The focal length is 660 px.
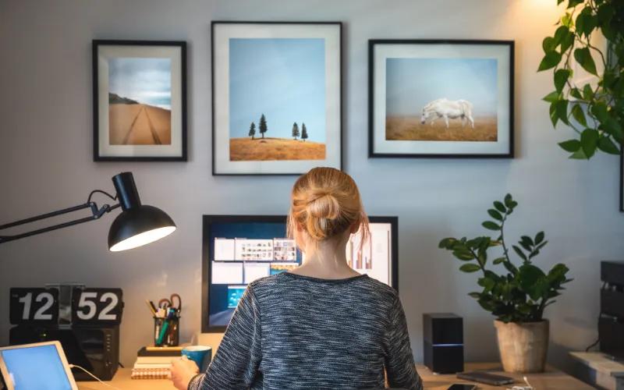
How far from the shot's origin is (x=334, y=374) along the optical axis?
1.36m

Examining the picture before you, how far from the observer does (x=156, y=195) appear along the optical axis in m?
2.42

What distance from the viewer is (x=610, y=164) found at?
253cm

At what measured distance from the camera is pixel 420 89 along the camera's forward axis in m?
2.45

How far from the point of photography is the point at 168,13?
95.5 inches

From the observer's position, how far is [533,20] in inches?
98.4

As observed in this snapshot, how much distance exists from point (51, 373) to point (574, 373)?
1.84 meters

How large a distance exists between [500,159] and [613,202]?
1.55 ft

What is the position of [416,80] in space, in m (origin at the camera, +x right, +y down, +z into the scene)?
(0.39, -0.42, 2.45)

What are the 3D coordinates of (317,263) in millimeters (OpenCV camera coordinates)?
(13, 150, 1457)

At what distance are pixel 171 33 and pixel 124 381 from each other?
123cm

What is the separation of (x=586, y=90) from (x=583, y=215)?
0.58 metres

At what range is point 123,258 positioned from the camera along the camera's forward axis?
7.91 feet

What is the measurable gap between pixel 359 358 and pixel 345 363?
31 millimetres

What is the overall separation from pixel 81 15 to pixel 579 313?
85.1 inches

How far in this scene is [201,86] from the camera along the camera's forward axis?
2426 mm

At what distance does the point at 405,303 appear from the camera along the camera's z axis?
2.47m

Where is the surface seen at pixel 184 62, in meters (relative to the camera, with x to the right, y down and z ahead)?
(-0.46, -0.48, 2.40)
